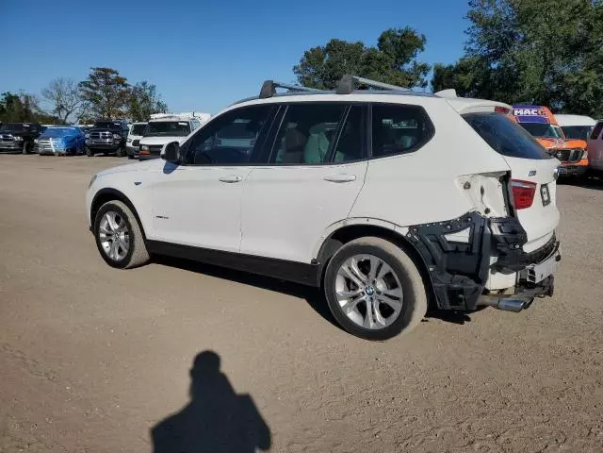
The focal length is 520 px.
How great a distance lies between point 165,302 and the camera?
187 inches

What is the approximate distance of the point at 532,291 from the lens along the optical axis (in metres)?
3.79

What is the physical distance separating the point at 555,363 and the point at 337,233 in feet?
5.88

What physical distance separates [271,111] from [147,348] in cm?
223

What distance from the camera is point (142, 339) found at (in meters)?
3.97

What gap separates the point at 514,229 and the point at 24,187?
13373mm

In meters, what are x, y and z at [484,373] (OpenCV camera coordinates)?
(1.23, 0.98, 3.50)

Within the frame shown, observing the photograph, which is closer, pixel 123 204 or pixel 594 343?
pixel 594 343

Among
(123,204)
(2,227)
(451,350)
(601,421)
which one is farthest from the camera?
(2,227)

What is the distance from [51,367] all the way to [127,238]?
2296mm

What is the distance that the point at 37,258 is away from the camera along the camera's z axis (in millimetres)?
6203

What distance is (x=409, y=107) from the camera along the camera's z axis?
3.93 m

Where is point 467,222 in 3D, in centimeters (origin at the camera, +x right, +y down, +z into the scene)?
(111, -3, 346)

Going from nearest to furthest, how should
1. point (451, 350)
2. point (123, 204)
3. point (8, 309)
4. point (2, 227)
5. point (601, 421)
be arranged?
point (601, 421) → point (451, 350) → point (8, 309) → point (123, 204) → point (2, 227)

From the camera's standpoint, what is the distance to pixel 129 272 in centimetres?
565

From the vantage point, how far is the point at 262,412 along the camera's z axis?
9.95 ft

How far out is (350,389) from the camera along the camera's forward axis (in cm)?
329

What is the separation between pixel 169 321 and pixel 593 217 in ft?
26.2

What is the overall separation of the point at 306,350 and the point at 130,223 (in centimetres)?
266

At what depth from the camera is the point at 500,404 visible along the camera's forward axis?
3.12 meters

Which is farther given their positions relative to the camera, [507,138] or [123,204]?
[123,204]

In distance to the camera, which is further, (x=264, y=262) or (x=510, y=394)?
(x=264, y=262)

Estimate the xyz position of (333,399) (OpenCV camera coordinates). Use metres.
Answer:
(0.19, 1.05, 3.17)
